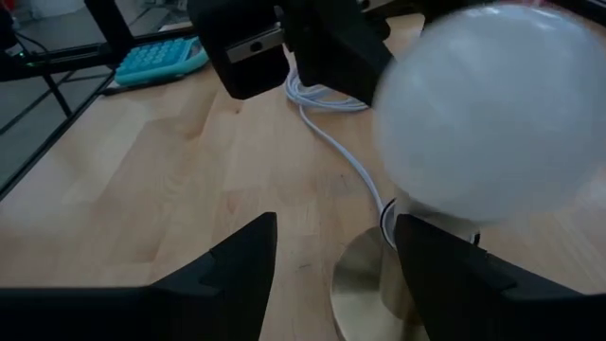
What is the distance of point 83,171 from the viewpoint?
33.6 cm

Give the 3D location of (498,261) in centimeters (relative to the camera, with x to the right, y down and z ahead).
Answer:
(4.5, 2.1, 7.2)

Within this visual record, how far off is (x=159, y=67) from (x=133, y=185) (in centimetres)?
24.1

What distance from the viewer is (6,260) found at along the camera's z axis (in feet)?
0.852

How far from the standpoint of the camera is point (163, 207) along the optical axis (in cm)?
27.8

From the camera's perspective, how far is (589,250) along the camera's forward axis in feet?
0.625

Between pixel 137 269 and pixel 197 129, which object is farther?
pixel 197 129

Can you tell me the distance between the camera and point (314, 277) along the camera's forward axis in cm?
20.7

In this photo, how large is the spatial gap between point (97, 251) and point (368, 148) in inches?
9.90

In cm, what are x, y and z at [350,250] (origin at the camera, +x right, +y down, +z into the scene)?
(3.1, 5.4, 21.2)

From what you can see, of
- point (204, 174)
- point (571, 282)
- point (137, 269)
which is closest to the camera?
point (571, 282)

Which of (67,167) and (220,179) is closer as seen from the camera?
(220,179)

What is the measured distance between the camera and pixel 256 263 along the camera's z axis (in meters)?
0.082

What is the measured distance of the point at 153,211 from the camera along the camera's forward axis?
27.5cm

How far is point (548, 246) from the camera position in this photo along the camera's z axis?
197 millimetres

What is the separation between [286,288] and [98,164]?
27.3cm

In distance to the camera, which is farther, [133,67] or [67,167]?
[133,67]

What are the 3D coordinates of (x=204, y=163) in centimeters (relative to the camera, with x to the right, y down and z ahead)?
(-10.4, -0.9, 31.5)

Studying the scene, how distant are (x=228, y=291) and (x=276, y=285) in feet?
0.490

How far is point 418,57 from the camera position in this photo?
8.8cm

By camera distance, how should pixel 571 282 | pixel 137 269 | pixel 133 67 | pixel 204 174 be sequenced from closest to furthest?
pixel 571 282 → pixel 137 269 → pixel 204 174 → pixel 133 67

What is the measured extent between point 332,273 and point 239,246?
0.134m

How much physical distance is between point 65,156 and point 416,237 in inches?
16.60
